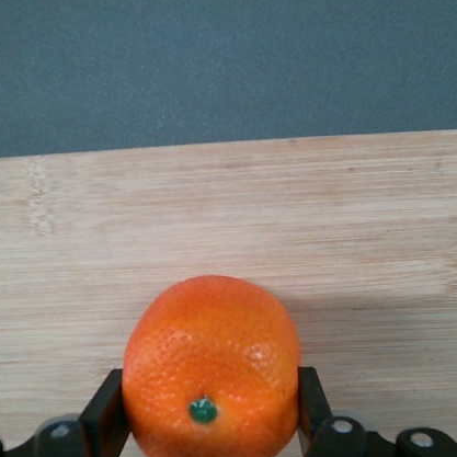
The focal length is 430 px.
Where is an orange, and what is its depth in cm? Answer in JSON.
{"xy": [209, 384], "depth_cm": 12.7}
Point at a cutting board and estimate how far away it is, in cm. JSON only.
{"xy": [424, 256], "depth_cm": 17.6}
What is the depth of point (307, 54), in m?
0.18
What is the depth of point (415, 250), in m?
0.18
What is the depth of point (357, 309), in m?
0.18
